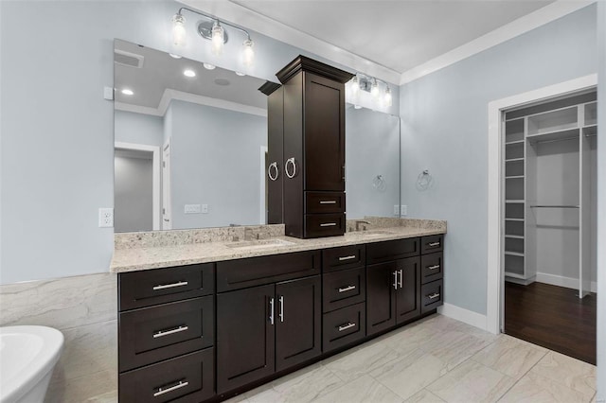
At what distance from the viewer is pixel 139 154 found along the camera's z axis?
201 cm

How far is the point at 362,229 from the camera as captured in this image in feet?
10.3

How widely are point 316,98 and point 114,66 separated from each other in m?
1.47

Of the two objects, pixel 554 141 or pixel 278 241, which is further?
pixel 554 141

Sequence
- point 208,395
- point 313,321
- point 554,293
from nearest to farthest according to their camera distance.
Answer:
point 208,395
point 313,321
point 554,293

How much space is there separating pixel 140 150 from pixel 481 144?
299 centimetres

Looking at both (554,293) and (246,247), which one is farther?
(554,293)

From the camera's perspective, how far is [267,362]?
1.89 meters

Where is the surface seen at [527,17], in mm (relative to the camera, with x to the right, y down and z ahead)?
(1923, -1575, 2471)

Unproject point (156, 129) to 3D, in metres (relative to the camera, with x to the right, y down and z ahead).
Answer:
(-1.06, -0.52, 2.09)

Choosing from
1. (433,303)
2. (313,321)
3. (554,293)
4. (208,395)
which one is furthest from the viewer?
(554,293)

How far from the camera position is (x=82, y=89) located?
181 centimetres

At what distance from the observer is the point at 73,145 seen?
5.86 feet

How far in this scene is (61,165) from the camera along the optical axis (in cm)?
175

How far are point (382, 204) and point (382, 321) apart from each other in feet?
4.46

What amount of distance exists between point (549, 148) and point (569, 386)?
133 inches

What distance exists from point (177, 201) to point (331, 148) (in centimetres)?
135

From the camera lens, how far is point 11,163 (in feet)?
5.36

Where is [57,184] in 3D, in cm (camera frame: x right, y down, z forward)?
(-148, -10, 174)

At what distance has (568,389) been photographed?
1.89 meters

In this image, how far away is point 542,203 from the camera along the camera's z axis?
13.6 feet

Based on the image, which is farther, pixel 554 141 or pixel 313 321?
pixel 554 141

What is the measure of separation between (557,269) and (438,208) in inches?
92.2
